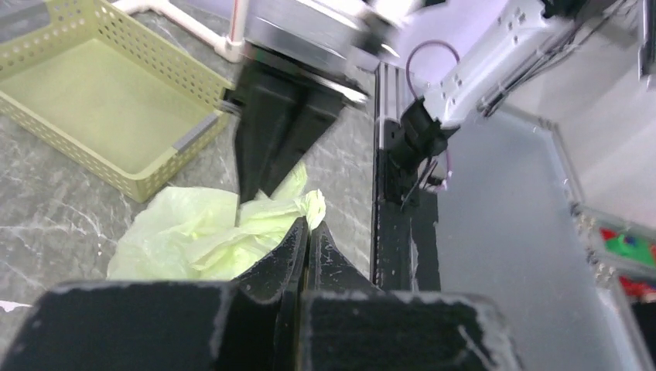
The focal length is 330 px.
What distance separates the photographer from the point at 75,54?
525 millimetres

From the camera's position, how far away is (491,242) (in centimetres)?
63.6

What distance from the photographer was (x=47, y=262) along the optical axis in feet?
1.244

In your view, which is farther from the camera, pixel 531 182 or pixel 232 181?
pixel 531 182

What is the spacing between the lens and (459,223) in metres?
0.630

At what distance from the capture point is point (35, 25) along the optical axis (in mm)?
467

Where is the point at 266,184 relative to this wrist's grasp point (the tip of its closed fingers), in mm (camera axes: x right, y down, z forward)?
(-36, -20, 83)

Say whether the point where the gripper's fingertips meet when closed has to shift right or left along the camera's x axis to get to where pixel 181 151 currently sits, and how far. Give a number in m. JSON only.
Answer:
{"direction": "left", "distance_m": 0.179}

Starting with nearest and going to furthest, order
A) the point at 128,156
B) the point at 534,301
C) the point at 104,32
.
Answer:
the point at 128,156
the point at 104,32
the point at 534,301

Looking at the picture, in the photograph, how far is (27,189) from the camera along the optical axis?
1.342 feet

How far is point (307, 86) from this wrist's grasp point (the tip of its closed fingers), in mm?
84

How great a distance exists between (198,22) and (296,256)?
66.3 cm

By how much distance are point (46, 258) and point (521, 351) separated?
0.681m

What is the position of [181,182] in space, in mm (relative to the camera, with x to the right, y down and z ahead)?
(-211, -8, 483)

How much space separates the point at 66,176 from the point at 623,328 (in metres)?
0.985

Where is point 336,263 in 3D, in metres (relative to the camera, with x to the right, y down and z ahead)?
(0.003, 0.021, 0.094)

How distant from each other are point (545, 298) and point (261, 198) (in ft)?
2.038

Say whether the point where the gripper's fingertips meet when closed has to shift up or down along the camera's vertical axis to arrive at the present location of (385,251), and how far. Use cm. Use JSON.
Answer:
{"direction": "down", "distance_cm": 8.7}

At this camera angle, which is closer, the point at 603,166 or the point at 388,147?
the point at 388,147

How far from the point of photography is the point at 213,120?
455mm

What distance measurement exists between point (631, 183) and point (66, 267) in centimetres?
186.9

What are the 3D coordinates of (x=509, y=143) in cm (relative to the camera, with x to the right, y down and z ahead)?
(45.6, -11.1, 83.0)

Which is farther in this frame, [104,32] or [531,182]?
[531,182]

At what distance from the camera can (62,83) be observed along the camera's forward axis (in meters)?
0.492

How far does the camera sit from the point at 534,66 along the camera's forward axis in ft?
2.412

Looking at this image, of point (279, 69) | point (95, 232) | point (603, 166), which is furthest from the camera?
point (603, 166)

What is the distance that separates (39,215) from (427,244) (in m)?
0.555
